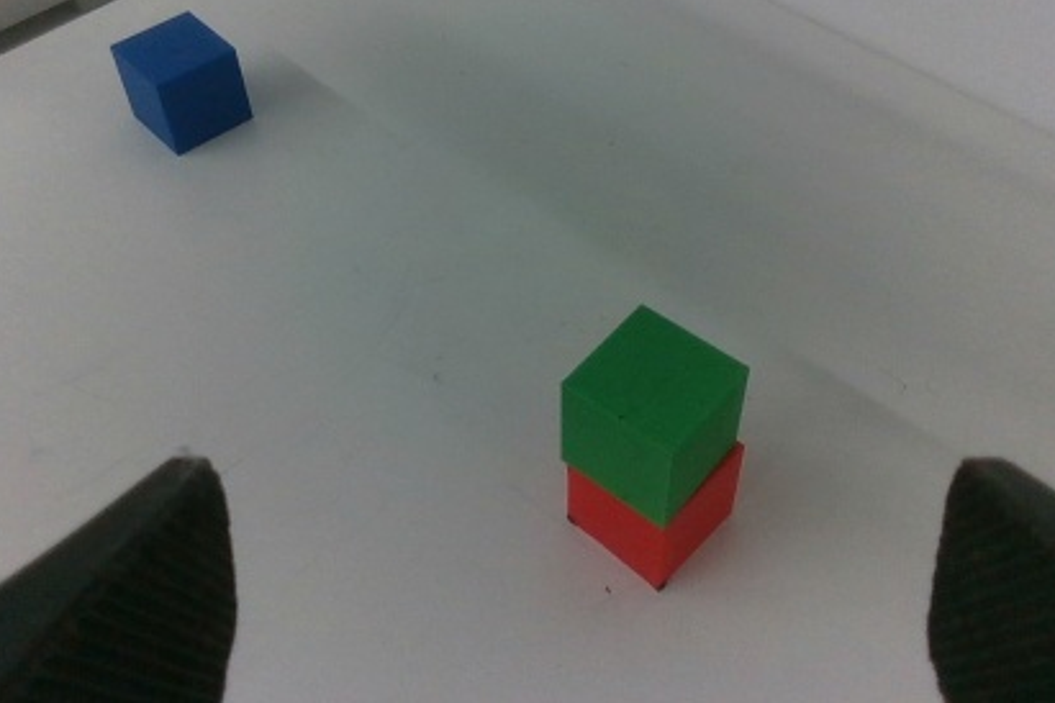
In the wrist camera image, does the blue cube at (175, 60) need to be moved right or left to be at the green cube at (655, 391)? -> right
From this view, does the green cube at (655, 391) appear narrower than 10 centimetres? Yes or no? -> yes
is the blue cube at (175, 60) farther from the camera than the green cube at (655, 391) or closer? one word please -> farther
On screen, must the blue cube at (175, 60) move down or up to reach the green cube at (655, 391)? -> down
